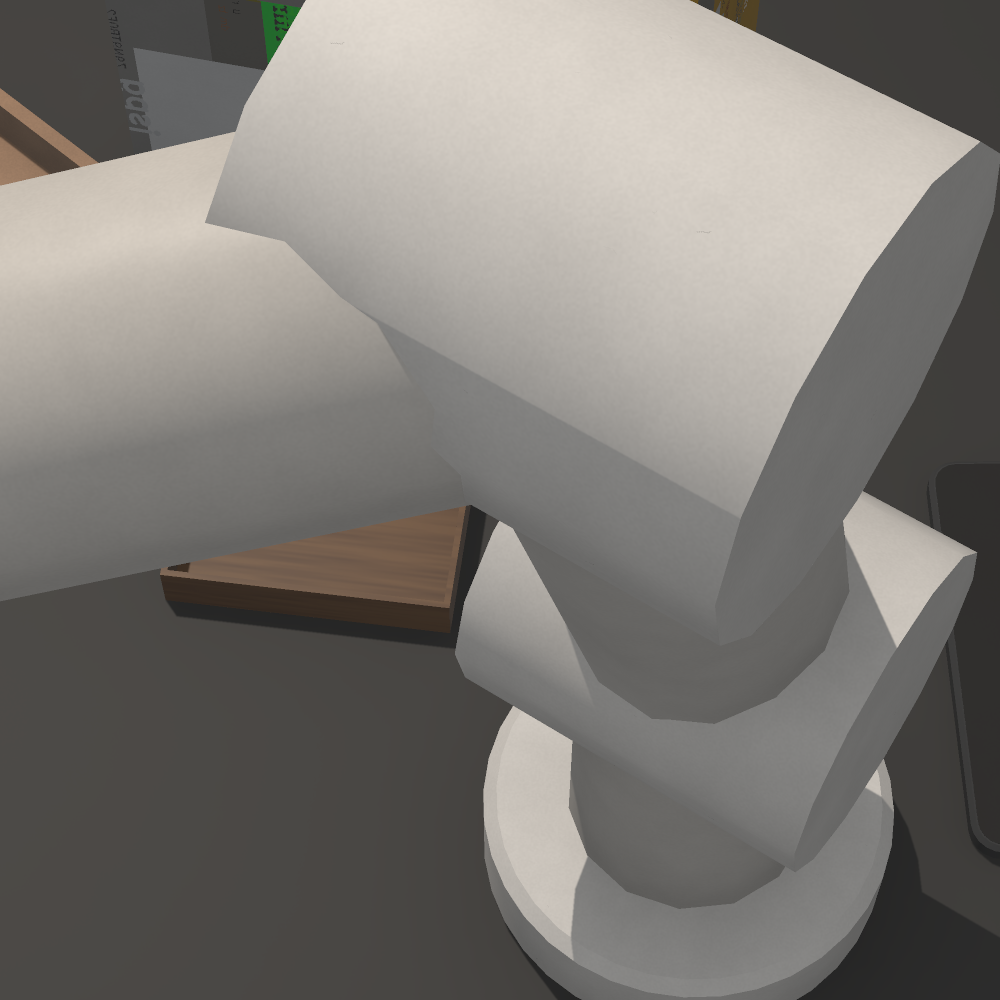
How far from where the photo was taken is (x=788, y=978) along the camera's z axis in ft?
2.475

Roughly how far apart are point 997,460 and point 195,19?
309mm

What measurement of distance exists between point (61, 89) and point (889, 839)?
428mm

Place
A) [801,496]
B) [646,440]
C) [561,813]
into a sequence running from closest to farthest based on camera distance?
1. [646,440]
2. [801,496]
3. [561,813]

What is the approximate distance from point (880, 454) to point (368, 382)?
10.7 cm

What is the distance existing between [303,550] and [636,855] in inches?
7.17

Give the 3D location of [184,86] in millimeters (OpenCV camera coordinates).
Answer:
(-106, -139, 865)

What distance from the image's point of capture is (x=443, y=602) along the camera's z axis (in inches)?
32.84

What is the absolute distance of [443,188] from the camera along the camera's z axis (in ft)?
1.332

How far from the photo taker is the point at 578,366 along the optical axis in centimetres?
40.2

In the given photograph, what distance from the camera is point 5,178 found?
942 mm

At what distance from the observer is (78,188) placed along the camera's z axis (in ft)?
1.442

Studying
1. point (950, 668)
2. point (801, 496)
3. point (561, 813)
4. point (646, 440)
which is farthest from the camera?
point (950, 668)

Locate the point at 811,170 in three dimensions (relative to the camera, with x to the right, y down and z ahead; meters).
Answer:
(0.048, -0.051, 0.398)

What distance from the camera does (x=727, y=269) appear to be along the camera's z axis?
39.3 cm

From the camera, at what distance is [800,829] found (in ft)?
2.096

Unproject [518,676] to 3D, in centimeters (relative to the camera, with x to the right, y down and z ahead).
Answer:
(0.5, 4.6, 66.6)

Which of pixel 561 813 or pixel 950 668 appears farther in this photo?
pixel 950 668

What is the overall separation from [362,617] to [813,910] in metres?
0.183

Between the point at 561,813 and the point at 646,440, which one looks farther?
the point at 561,813

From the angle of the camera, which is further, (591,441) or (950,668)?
(950,668)

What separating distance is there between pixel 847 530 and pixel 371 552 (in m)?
0.252

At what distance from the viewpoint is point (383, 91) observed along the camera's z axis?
411 mm
